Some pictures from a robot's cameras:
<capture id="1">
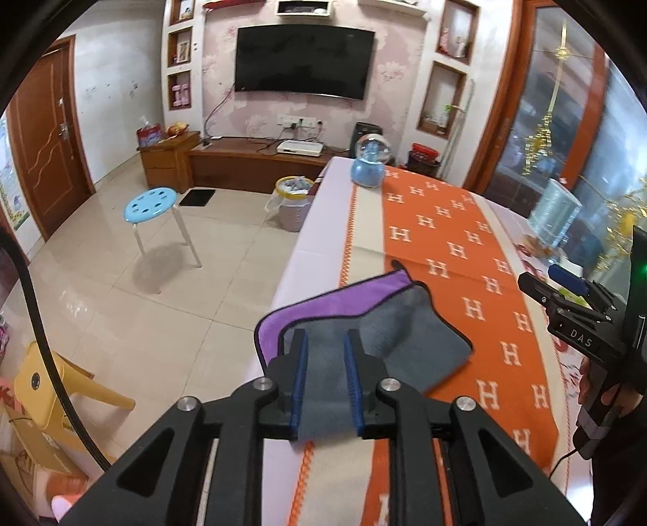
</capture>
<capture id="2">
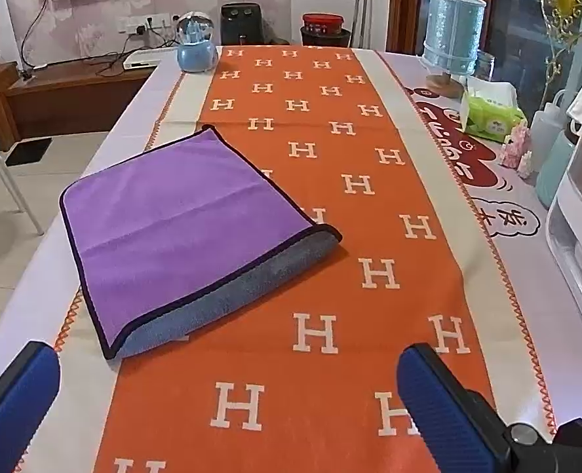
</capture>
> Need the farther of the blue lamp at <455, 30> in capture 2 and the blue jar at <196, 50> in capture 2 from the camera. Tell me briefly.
The blue jar.
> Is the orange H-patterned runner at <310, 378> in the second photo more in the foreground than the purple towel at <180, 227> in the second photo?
yep
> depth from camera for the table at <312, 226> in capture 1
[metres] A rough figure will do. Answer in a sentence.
I'd say 0.52 metres.
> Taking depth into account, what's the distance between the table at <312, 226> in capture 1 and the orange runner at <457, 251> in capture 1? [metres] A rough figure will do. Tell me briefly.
0.35 metres
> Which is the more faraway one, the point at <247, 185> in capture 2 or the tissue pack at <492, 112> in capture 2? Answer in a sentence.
That would be the tissue pack at <492, 112> in capture 2.
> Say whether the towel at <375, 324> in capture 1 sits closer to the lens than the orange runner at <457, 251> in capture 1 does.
yep
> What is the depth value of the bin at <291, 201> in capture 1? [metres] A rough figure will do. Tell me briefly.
Estimated at 1.52 metres.
